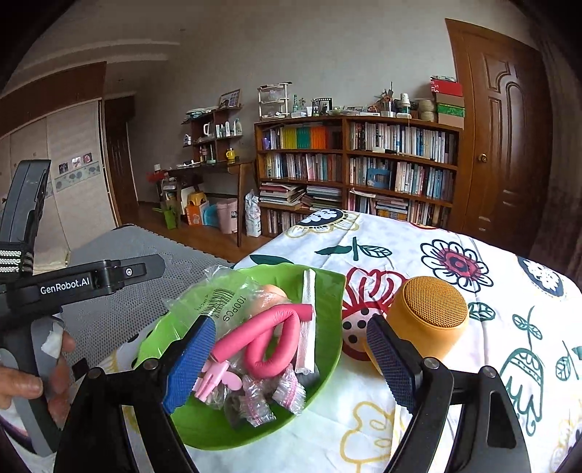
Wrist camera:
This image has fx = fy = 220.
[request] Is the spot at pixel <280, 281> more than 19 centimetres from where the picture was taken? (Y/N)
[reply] Y
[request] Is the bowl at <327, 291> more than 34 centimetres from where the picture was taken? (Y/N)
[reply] N
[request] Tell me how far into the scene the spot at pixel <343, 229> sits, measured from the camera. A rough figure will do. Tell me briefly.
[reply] Close to 46 centimetres.
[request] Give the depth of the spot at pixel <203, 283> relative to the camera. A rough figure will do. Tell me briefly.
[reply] 23 centimetres, roughly.
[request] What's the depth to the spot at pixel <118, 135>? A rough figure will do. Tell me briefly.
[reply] The spot at pixel <118, 135> sits about 313 centimetres away.
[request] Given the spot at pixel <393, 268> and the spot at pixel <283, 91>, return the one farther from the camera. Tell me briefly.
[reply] I'd go with the spot at pixel <283, 91>.
